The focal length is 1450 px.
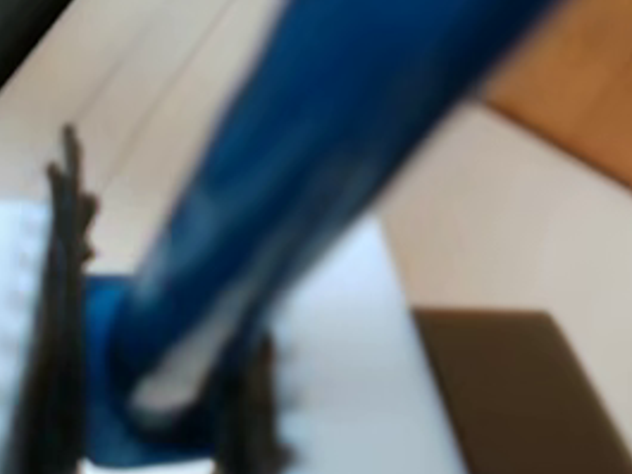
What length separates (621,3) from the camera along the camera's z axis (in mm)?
1791

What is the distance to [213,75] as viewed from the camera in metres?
1.925

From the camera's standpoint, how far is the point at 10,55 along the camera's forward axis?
174.4 cm

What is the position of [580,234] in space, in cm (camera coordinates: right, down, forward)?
(35.8, -0.3, 202.1)

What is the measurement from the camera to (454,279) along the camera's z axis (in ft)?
6.359

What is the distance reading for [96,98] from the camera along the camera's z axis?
1.844 metres

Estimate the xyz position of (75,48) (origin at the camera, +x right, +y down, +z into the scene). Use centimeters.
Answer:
(-31.0, -24.4, 185.6)

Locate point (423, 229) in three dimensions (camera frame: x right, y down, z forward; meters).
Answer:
(0.142, -0.009, 1.956)

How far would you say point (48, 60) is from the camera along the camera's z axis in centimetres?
183.7

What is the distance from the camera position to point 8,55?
1.732 metres

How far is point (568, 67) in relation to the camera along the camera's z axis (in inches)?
76.61

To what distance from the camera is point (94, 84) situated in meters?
1.849

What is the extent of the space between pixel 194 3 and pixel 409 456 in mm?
1910

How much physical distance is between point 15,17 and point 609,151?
0.847m

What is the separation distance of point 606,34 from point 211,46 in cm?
50.7
